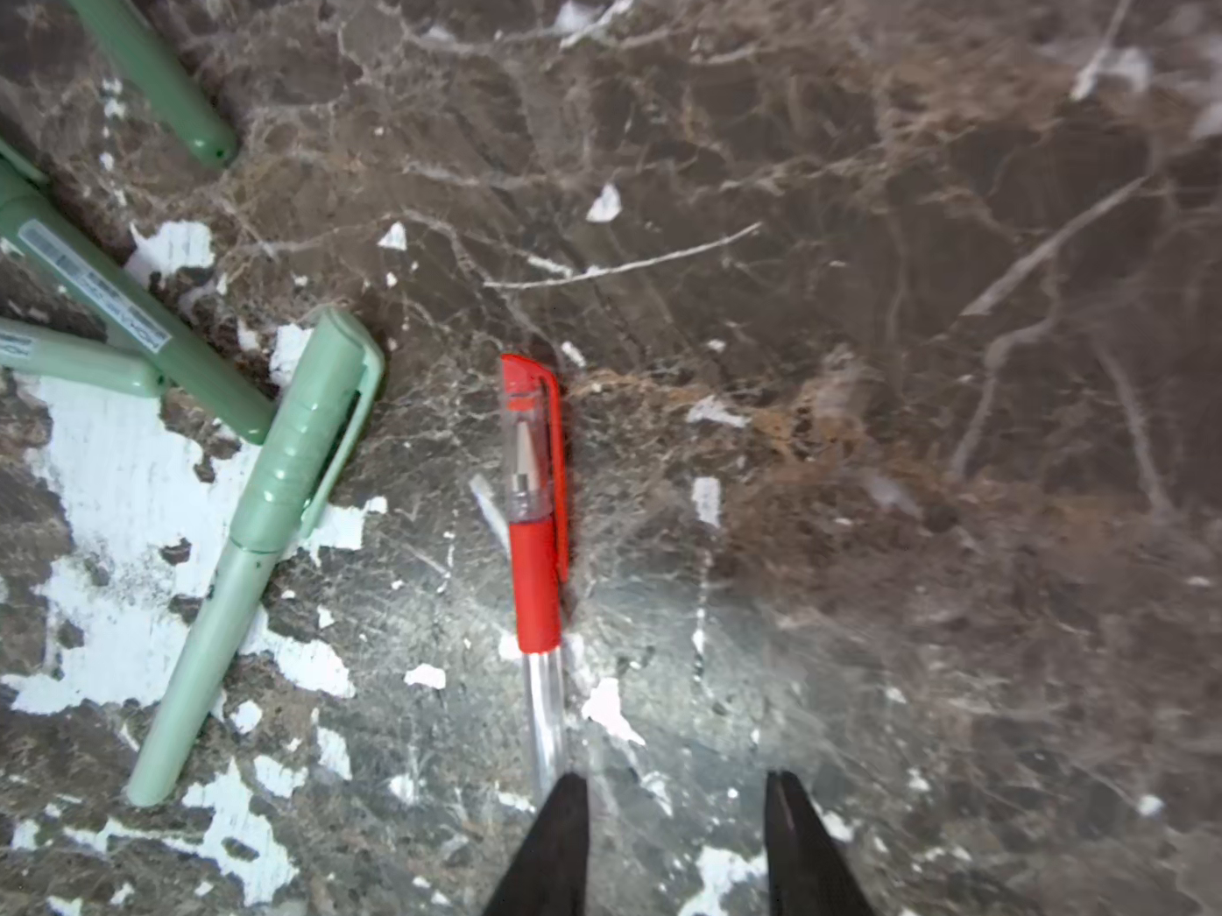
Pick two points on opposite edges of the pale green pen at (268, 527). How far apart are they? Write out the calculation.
Physical span ~ 13.7 cm
Opposite edges: (138, 805), (362, 328)
Apparent span = sqrt((362 - 138)**2 + (805 - 328)**2) = 527 px
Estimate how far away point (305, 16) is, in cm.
14.0
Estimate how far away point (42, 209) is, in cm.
14.4
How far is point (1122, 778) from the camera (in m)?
0.14
